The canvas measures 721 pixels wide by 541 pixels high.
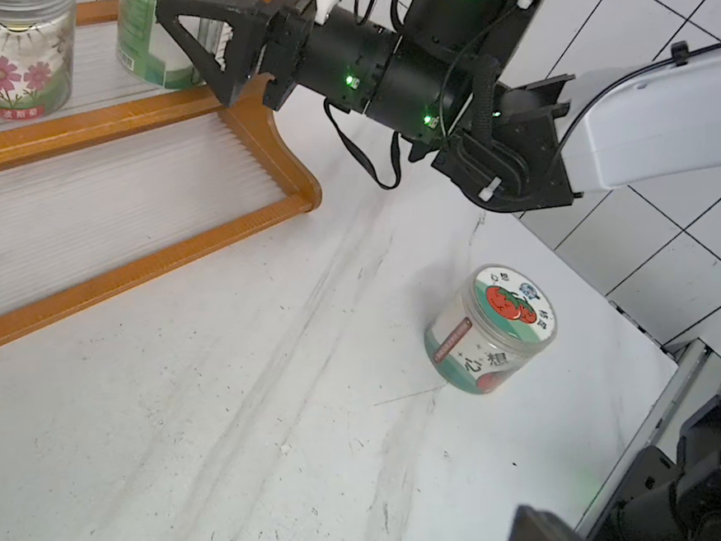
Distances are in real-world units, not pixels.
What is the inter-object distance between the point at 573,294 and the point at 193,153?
46.4 centimetres

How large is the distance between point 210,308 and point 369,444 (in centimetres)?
17.0

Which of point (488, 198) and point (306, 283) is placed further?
point (306, 283)

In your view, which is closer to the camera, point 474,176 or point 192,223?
point 474,176

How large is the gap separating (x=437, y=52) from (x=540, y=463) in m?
0.371

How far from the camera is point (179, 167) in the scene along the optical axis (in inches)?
22.23

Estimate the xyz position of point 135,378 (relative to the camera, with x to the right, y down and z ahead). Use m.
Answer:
(-0.178, 0.081, 0.419)

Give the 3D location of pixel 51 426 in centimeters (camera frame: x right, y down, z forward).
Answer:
(-22.2, 10.8, 37.0)

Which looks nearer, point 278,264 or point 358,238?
point 278,264

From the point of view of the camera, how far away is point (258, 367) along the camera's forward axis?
0.477 metres

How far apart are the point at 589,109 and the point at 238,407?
12.21 inches

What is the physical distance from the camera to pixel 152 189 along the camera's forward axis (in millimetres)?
531

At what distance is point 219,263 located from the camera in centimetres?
51.8

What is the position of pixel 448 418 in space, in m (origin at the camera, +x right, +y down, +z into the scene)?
(0.071, 0.122, 0.541)

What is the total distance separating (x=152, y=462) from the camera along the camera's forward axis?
1.289ft

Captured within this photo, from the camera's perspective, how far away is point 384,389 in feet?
1.731

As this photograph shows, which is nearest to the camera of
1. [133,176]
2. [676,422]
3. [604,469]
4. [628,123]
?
[628,123]

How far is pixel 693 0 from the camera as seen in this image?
66.1 centimetres

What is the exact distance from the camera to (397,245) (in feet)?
2.122

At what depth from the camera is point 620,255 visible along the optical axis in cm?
80.4

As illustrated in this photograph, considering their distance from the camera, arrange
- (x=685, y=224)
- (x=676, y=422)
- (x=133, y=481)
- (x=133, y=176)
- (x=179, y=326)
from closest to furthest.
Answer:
1. (x=133, y=481)
2. (x=179, y=326)
3. (x=133, y=176)
4. (x=676, y=422)
5. (x=685, y=224)

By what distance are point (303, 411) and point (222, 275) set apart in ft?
0.450

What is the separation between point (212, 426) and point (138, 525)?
8.7cm
